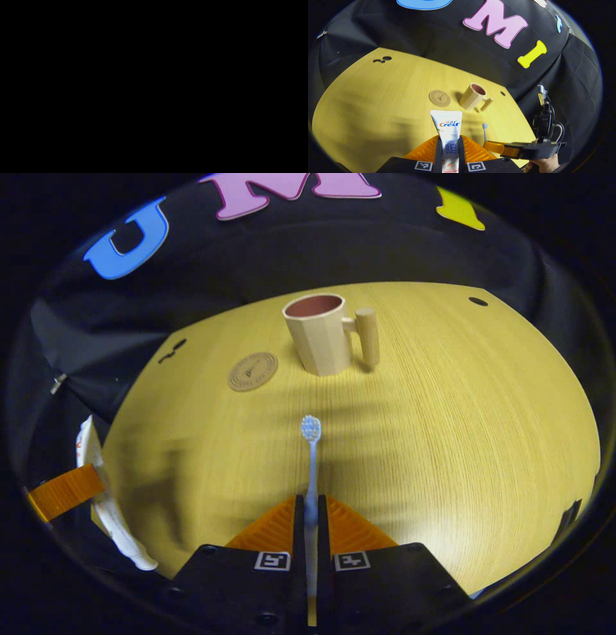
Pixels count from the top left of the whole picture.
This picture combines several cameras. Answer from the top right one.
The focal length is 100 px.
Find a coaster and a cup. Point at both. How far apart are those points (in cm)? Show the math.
Coaster: pixel (439, 98), depth ~ 39.7 cm
Cup: pixel (473, 96), depth ~ 37.7 cm
Gap across the image ~ 13.0 cm
Depth gap = 39.7 - 37.7 = 2.0 cm
Distance = sqrt(gap across the image**2 + depth gap**2) = sqrt(13.0**2 + 2.0**2) = 13.2 cm
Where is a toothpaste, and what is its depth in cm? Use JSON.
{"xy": [448, 140], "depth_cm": 12.2}
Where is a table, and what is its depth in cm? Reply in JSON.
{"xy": [376, 102], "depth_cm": 24.9}
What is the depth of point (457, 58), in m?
0.598
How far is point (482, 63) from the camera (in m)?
0.632
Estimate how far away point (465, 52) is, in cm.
56.1
